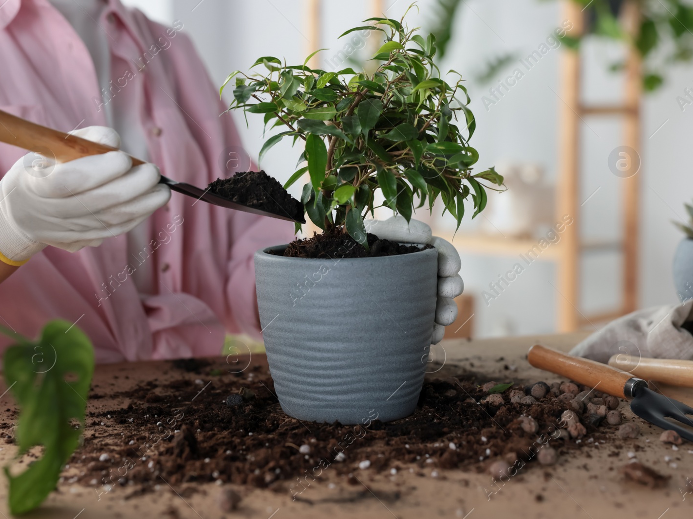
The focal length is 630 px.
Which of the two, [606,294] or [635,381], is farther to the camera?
[606,294]

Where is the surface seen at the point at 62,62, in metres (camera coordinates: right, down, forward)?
(-0.52, -0.36, 1.15)

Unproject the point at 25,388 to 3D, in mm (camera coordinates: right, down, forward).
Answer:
(-219, 88, 427)

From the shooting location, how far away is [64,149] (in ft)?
2.26

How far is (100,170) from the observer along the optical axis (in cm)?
73

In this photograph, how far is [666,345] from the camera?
36.2 inches

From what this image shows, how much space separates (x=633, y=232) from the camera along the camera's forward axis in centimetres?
270

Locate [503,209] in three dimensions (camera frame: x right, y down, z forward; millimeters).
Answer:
(665, -210, 2694)

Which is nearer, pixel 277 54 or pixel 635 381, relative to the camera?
pixel 635 381

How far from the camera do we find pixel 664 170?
270 centimetres

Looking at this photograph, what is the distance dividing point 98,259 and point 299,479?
0.72m

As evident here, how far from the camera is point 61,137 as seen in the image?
67 centimetres

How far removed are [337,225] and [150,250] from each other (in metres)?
0.57

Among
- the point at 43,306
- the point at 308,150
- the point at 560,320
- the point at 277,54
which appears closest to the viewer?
the point at 308,150

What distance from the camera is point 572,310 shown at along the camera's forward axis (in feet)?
8.34

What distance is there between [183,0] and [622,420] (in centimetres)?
317

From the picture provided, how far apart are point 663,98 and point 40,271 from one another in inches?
100

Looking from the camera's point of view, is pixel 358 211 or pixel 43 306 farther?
pixel 43 306

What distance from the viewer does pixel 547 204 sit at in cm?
259

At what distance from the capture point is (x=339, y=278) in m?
0.66

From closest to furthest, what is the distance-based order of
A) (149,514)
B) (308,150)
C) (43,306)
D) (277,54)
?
(149,514), (308,150), (43,306), (277,54)

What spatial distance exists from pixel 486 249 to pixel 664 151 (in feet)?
2.76

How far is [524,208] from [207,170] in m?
1.66
